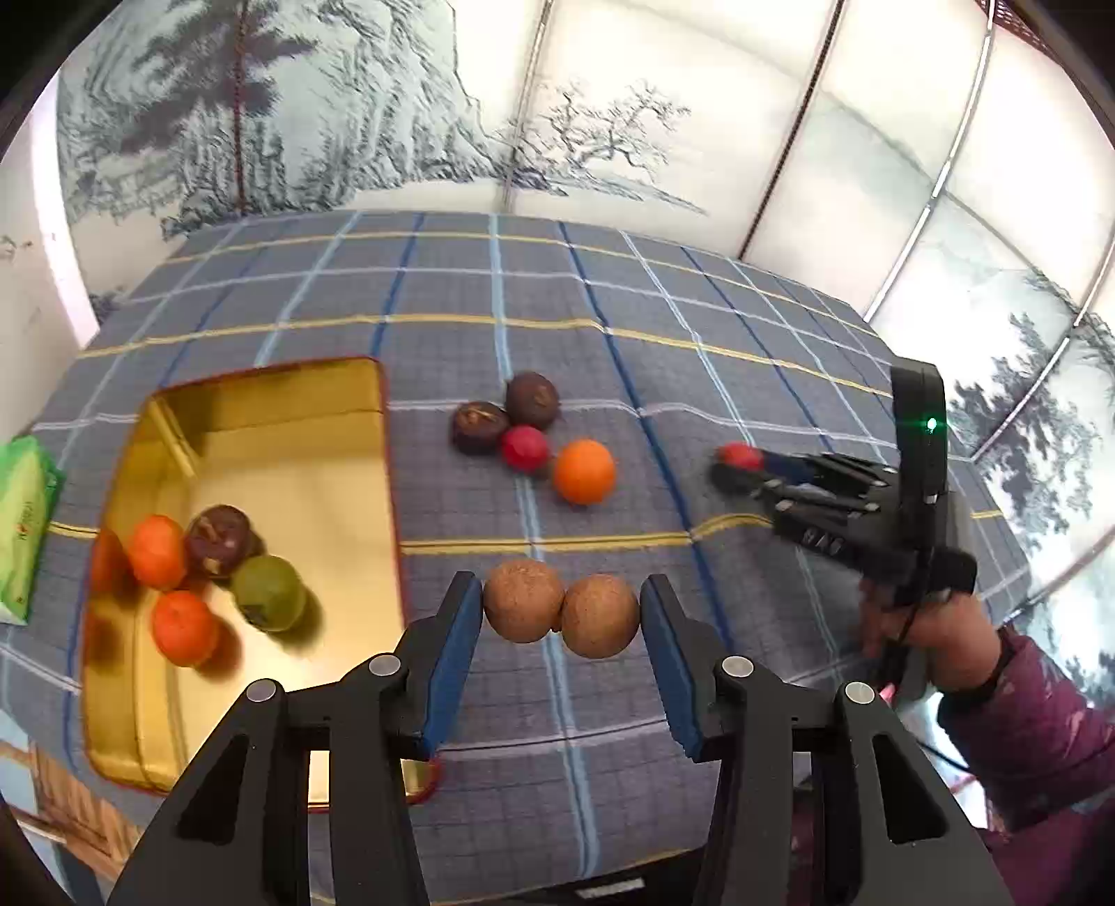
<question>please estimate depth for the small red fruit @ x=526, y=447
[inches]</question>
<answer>9.9</answer>
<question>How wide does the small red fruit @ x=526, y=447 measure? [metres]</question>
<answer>0.031</answer>
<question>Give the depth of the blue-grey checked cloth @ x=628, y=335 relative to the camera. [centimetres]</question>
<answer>40.0</answer>
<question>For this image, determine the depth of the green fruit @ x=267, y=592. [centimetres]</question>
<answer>15.5</answer>
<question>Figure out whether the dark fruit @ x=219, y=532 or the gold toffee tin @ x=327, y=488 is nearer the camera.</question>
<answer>dark fruit</answer>
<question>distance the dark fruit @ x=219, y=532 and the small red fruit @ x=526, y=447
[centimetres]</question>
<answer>18.3</answer>
